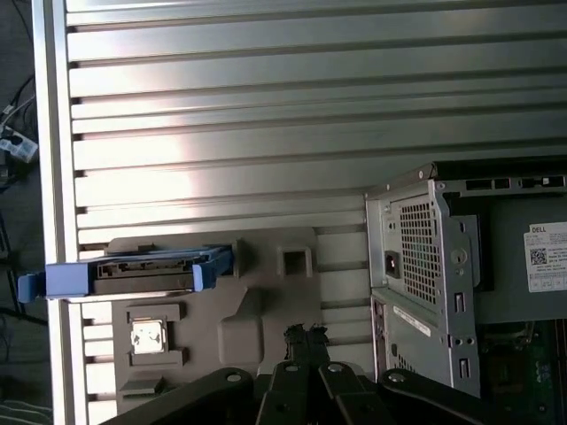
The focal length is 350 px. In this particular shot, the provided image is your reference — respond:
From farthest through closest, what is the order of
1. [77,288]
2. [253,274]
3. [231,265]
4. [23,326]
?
[23,326], [253,274], [231,265], [77,288]

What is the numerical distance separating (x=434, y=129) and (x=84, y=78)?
0.383 meters

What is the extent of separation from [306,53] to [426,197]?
221 millimetres

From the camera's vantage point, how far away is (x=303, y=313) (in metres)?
0.366

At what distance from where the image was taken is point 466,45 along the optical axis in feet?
1.253

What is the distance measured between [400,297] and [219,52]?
31.2 cm

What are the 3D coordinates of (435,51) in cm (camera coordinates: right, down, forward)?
(16.7, -18.1, 38.1)

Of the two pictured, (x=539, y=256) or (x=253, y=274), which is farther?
(x=253, y=274)

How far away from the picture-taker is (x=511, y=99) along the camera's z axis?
15.00 inches

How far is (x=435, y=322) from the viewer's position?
0.224 metres

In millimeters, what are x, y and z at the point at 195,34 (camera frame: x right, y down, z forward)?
(-96, -199, 378)

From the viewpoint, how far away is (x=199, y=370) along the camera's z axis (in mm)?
360

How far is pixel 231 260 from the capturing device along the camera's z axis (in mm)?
320

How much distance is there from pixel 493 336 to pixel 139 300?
361 millimetres

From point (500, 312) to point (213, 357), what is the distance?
26.6 centimetres

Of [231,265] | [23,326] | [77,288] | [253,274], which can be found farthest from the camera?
[23,326]

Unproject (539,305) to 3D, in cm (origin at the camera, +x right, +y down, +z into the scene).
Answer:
(16.1, 5.5, 21.7)

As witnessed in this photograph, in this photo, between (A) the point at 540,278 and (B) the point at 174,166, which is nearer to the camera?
(A) the point at 540,278

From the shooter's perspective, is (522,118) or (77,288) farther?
(522,118)

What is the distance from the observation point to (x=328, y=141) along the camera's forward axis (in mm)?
377

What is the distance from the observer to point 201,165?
376mm

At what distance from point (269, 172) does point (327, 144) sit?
0.069m

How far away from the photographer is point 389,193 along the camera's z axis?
0.996ft
